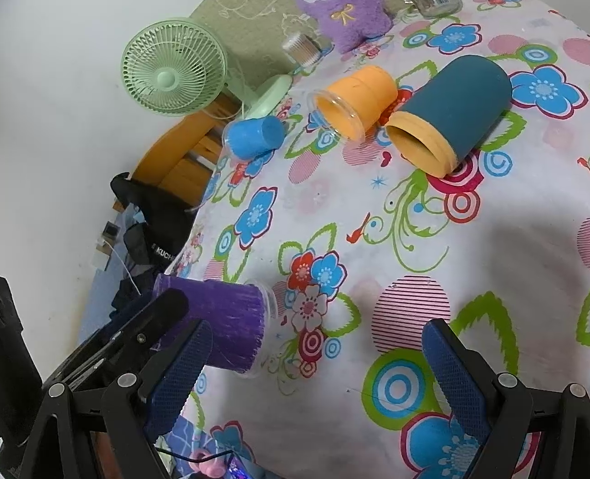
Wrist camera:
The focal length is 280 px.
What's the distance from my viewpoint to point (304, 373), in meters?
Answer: 0.21 meters
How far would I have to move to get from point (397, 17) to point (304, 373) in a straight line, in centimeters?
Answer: 59 centimeters
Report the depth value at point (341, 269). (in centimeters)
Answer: 23 centimeters
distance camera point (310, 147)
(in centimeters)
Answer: 35 centimeters
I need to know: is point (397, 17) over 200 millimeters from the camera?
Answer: yes
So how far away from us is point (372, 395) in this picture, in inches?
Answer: 6 inches
